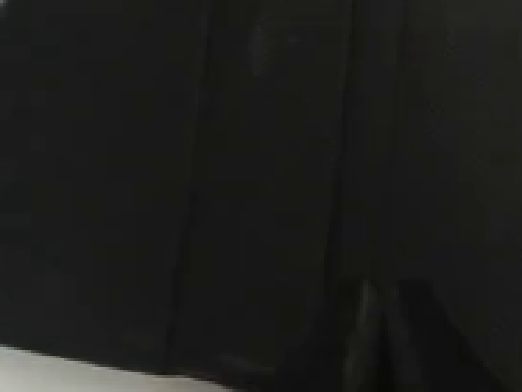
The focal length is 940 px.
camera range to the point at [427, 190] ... 9 inches
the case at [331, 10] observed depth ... 9 inches
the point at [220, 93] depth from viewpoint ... 10 inches
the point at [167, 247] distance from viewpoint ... 10 inches
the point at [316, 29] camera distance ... 9 inches
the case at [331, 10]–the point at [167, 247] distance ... 3 inches
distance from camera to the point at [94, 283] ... 10 inches
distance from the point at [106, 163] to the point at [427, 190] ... 3 inches
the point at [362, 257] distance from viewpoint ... 9 inches
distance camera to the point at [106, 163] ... 10 inches
